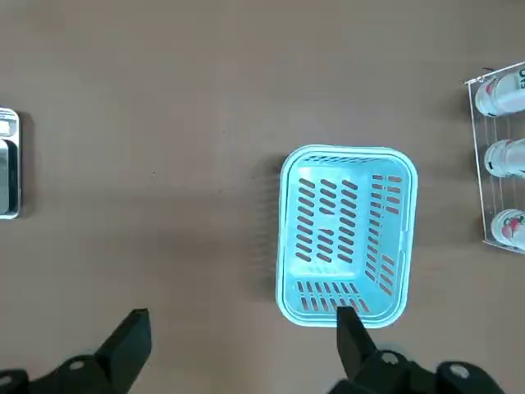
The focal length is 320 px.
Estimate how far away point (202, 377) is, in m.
0.648
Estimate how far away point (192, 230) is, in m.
0.619
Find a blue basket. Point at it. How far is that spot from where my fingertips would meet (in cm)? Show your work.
Where the fingertips would meet: at (246, 309), depth: about 15.6 cm
Blue basket: at (347, 204), depth: about 61.6 cm
Ahead = object depth - fingertip depth = 61.6 - 15.6 = 46.0 cm
Right of the fingertips: about 17.1 cm
Down from the fingertips: about -4.2 cm
Straight-line distance = sqrt(ahead^2 + right^2 + down^2) = sqrt(46.0^2 + 17.1^2 + (-4.2)^2) = 49.3 cm
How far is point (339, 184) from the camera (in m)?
0.611
